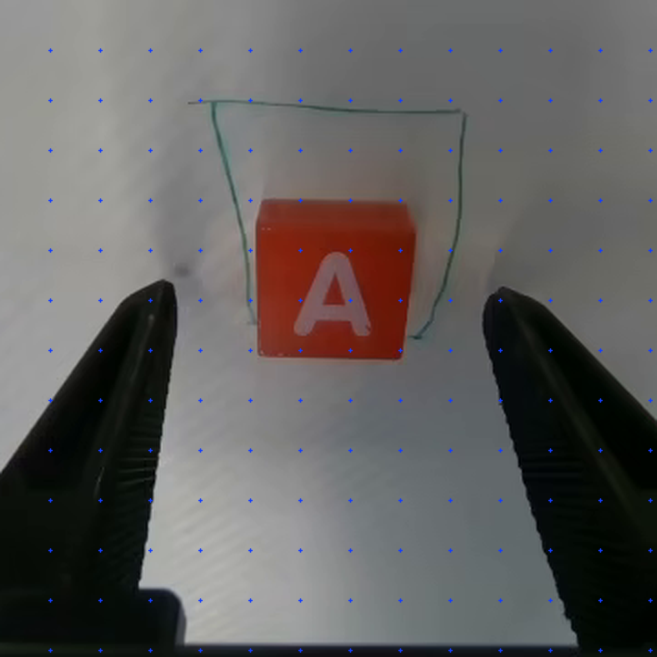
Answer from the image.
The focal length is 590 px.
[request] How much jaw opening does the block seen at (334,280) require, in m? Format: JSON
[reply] {"answer_m": 0.030}
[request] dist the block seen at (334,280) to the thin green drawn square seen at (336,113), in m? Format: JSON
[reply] {"answer_m": 0.032}
